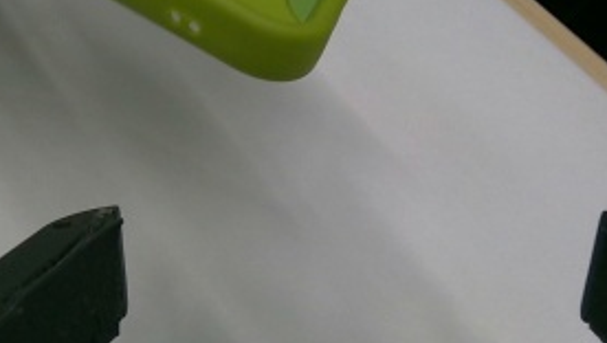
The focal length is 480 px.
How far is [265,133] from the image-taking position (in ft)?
0.67

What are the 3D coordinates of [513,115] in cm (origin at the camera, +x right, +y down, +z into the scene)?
(12.0, -3.2, 27.3)

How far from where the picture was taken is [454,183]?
0.22 m

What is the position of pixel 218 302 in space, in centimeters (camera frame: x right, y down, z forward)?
(-2.7, 4.2, 15.4)

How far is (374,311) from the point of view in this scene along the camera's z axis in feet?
0.56

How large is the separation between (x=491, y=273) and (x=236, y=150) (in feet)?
0.39

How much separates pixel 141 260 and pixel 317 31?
96mm

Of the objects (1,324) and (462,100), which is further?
(462,100)

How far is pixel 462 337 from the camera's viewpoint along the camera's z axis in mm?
176

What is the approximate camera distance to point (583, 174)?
0.862 ft

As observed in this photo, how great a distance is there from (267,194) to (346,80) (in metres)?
0.09

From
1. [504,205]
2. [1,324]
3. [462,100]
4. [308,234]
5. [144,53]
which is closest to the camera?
[1,324]

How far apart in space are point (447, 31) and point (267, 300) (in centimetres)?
22.0

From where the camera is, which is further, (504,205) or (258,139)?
(504,205)

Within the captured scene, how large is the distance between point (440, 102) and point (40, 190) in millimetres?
194

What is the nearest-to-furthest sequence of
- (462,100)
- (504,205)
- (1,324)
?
(1,324)
(504,205)
(462,100)

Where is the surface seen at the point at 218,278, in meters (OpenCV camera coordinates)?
(-0.028, 0.036, 0.159)

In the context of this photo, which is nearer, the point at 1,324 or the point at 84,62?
the point at 1,324

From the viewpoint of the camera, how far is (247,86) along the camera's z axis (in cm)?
21.5

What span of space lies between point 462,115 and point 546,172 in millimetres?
53

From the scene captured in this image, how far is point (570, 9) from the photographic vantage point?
4.135 ft

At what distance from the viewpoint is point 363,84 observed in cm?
24.3

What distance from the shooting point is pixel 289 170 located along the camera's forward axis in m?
0.20
